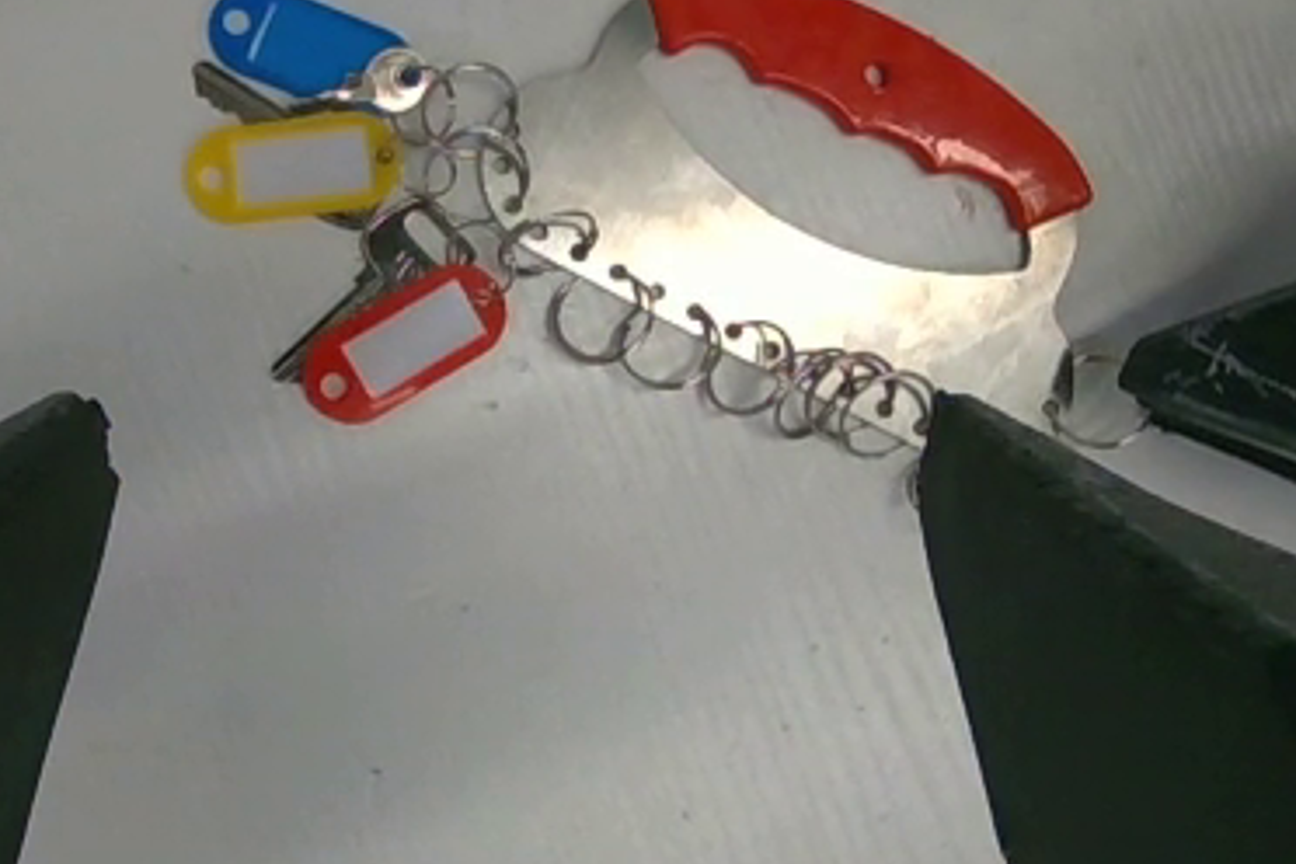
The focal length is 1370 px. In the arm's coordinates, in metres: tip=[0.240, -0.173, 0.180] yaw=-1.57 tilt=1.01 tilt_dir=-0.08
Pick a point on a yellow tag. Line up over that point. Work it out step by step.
Yellow tag: at (311, 165)
Going straight down, the gripper lands at: (432, 419)
Error right in the image: about -0.028 m
Error up in the image: about 0.057 m
Image right, in the arm's axes = (cos(yaw), sin(yaw)) = (cos(-1.57), sin(-1.57)) = (0.001, -1.000)
Image up, in the arm's axes = (-sin(yaw), cos(yaw)) = (1.000, 0.001)
Move = error right * image right + error up * image up = -0.028 * (0.001, -1.000) + 0.057 * (1.000, 0.001) = (0.057, 0.028) m
Target = tip + move = (0.240, -0.173) + (0.057, 0.028) = (0.297, -0.145) m
Distance to move = sqrt(0.057^2 + 0.028^2) = 0.064 m
Already lined up (within 0.02 m)? 0.064 >= 0.02, so no
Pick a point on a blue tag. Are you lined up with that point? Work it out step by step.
Blue tag: at (273, 36)
Going straight down, the gripper lands at: (432, 419)
Error right in the image: about -0.038 m
Error up in the image: about 0.086 m
Image right, in the arm's axes = (cos(yaw), sin(yaw)) = (cos(-1.57), sin(-1.57)) = (0.001, -1.000)
Image up, in the arm's axes = (-sin(yaw), cos(yaw)) = (1.000, 0.001)
Move = error right * image right + error up * image up = -0.038 * (0.001, -1.000) + 0.086 * (1.000, 0.001) = (0.086, 0.038) m
Target = tip + move = (0.240, -0.173) + (0.086, 0.038) = (0.326, -0.135) m
Distance to move = sqrt(0.086^2 + 0.038^2) = 0.094 m
Lined up (within 0.02 m)? 0.094 >= 0.02, so no
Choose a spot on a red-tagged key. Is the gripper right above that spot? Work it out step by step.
Red-tagged key: at (440, 322)
Going straight down, the gripper lands at: (432, 419)
Error right in the image: about 0.002 m
Error up in the image: about 0.022 m
Image right, in the arm's axes = (cos(yaw), sin(yaw)) = (cos(-1.57), sin(-1.57)) = (0.001, -1.000)
Image up, in the arm's axes = (-sin(yaw), cos(yaw)) = (1.000, 0.001)
Move = error right * image right + error up * image up = 0.002 * (0.001, -1.000) + 0.022 * (1.000, 0.001) = (0.022, -0.002) m
Target = tip + move = (0.240, -0.173) + (0.022, -0.002) = (0.262, -0.175) m
Distance to move = sqrt(0.022^2 + (-0.002)^2) = 0.022 m
Lined up (within 0.02 m)? 0.022 >= 0.02, so no
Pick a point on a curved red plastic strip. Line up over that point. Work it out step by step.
Curved red plastic strip: at (890, 81)
Going straight down, the gripper lands at: (432, 419)
Error right in the image: about 0.107 m
Error up in the image: about 0.080 m
Image right, in the arm's axes = (cos(yaw), sin(yaw)) = (cos(-1.57), sin(-1.57)) = (0.001, -1.000)
Image up, in the arm's axes = (-sin(yaw), cos(yaw)) = (1.000, 0.001)
Move = error right * image right + error up * image up = 0.107 * (0.001, -1.000) + 0.080 * (1.000, 0.001) = (0.080, -0.107) m
Target = tip + move = (0.240, -0.173) + (0.080, -0.107) = (0.320, -0.280) m
Distance to move = sqrt(0.080^2 + (-0.107)^2) = 0.134 m
Already lined up (within 0.02 m)? 0.134 >= 0.02, so no
